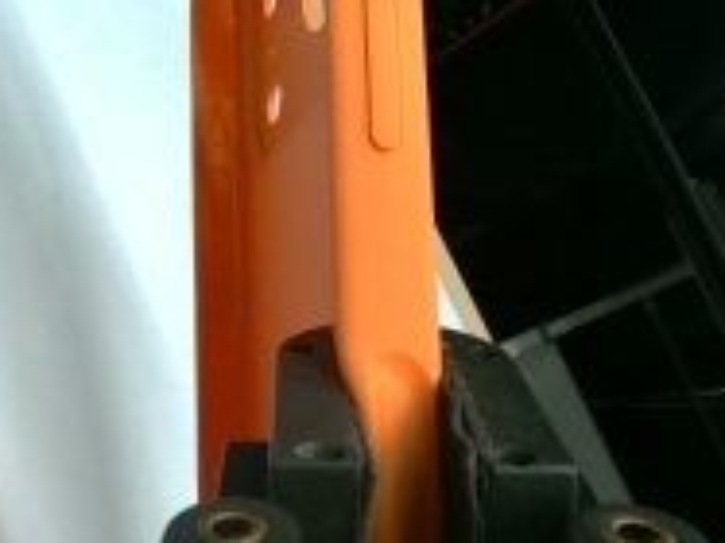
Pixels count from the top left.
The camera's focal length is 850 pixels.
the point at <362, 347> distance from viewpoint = 3.4 in
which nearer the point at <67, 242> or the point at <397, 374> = The point at <397, 374>
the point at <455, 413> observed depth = 3.2 in
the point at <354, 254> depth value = 3.5 in
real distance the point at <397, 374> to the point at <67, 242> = 5.9 in
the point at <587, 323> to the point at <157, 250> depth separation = 52.1 in
